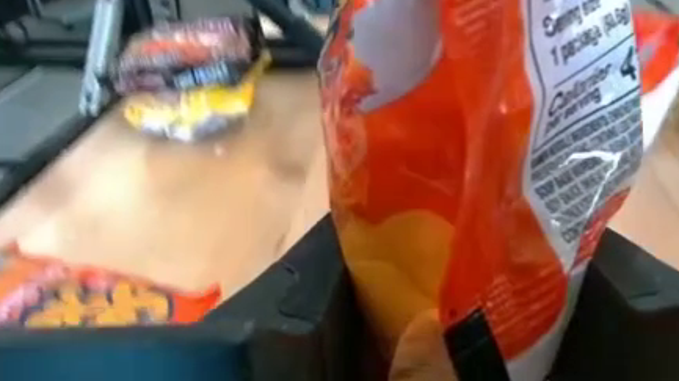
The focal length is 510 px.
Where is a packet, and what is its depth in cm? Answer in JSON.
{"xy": [482, 69], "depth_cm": 6.2}
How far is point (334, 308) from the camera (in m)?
0.064
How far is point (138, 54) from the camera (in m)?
0.458
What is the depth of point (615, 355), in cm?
6.0
